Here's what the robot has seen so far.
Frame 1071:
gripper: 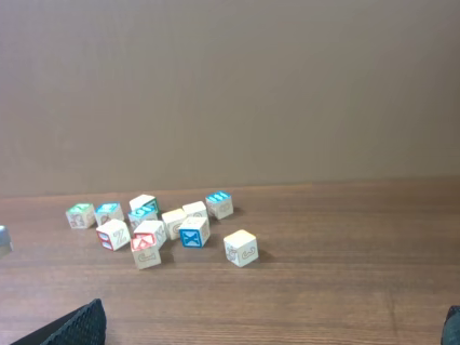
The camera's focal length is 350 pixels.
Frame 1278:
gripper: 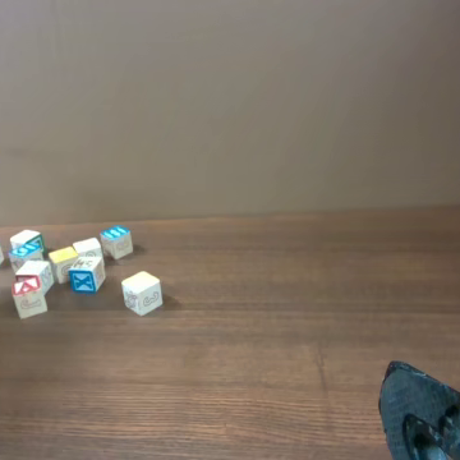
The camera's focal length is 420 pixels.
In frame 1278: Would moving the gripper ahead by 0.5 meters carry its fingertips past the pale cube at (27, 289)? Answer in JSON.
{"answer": true}
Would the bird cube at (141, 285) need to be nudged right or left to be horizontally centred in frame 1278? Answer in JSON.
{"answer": "right"}
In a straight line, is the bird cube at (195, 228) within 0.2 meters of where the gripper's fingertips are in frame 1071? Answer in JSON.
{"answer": false}
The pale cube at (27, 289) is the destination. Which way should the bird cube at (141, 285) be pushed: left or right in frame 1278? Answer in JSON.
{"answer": "left"}
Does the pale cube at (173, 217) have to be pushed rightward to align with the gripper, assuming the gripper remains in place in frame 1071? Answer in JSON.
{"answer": true}
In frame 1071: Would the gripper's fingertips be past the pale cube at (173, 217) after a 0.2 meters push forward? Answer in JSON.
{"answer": false}
